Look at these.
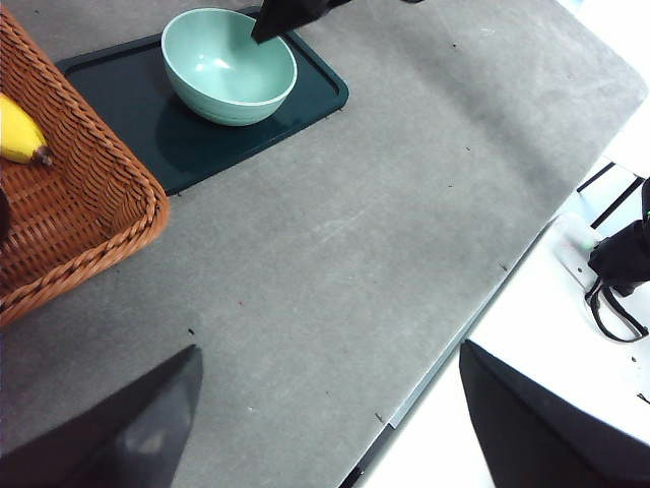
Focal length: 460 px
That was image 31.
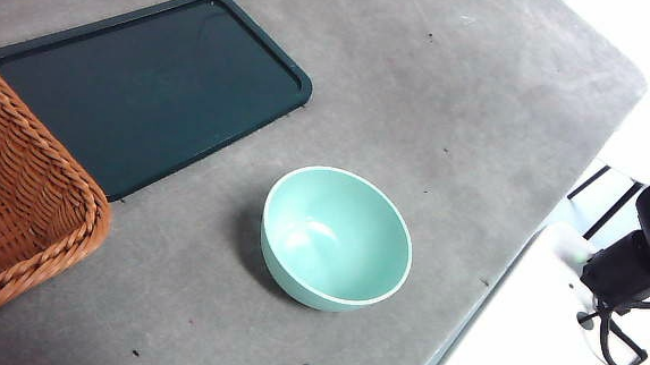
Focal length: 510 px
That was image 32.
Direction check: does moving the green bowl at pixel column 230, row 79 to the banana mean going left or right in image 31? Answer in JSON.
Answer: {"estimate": "left"}
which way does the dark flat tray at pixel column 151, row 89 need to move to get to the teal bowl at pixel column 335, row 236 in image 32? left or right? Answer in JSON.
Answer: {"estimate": "right"}
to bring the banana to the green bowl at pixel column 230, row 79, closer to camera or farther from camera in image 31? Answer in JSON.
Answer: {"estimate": "farther"}
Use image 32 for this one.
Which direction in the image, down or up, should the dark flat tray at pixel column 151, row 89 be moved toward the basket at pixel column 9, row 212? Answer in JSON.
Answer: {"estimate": "down"}
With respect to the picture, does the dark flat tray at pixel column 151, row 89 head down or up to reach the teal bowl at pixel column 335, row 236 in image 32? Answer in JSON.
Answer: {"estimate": "down"}
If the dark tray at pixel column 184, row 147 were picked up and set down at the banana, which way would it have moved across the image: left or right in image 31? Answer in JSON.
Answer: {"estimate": "left"}
